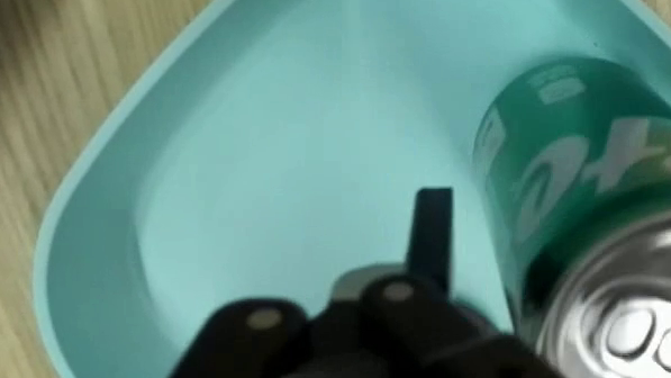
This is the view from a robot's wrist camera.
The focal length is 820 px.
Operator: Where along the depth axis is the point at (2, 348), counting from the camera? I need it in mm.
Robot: About 273 mm
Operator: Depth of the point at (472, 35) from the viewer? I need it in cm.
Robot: About 22.3 cm
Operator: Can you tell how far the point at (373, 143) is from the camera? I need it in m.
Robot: About 0.238 m
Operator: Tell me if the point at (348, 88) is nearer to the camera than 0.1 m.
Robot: No
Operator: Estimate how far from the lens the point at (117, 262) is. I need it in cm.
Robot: About 25.0 cm
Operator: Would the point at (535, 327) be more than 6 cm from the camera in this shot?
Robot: Yes
